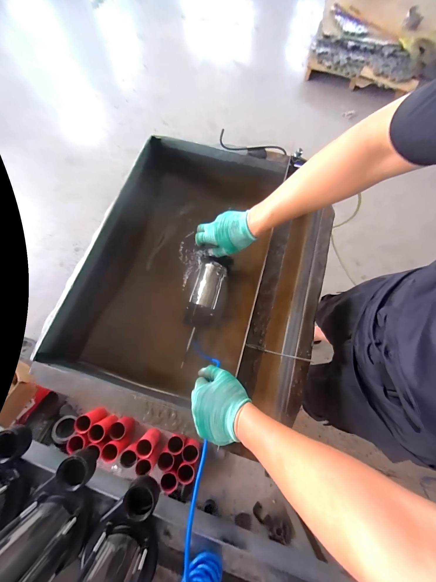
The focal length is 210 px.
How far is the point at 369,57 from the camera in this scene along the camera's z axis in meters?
1.651

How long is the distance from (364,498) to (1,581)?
0.450 meters

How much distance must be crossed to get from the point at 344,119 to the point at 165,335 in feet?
7.172

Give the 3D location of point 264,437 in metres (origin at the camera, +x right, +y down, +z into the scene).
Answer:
(0.064, 0.201, 0.295)

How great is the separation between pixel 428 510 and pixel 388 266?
5.302 ft

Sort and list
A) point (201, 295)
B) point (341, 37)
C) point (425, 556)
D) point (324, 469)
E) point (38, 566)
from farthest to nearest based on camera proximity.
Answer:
point (341, 37) > point (201, 295) > point (38, 566) > point (324, 469) > point (425, 556)

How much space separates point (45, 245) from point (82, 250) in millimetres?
204

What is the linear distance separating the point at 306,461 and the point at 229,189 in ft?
2.402

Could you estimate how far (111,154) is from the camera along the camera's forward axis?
5.118 ft

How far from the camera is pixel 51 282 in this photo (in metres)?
1.273

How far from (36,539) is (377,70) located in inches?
111.55

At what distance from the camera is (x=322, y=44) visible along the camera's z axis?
5.478 feet

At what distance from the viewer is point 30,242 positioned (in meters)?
1.310

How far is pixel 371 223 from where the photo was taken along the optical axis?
1369 millimetres

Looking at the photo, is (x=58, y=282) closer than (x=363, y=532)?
No

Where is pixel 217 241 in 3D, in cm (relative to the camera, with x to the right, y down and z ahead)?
(-0.2, -11.4, 49.4)

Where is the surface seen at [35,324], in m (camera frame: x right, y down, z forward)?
(-1.031, 0.191, 1.209)

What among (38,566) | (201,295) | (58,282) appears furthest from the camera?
(58,282)

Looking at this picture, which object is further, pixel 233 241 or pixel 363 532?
pixel 233 241

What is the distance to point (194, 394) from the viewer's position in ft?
1.247

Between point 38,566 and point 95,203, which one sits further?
point 95,203

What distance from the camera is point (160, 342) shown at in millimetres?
617

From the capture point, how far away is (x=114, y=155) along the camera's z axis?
5.114ft
